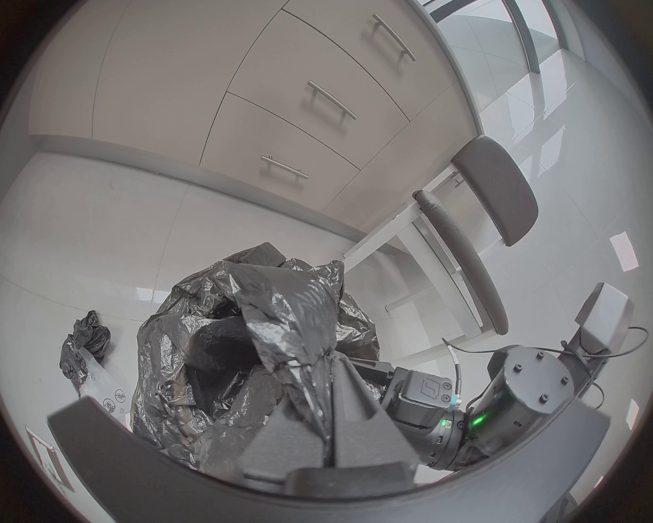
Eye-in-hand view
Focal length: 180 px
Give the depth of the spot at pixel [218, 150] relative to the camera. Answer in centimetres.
Looks like 37.9 cm.

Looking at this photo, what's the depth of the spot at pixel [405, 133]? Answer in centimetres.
The depth is 44.6 cm.

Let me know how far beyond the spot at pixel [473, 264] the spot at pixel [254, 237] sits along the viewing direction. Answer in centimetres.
Just about 28.8 cm.

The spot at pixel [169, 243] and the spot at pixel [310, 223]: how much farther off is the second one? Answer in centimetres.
About 43.7 cm further away.

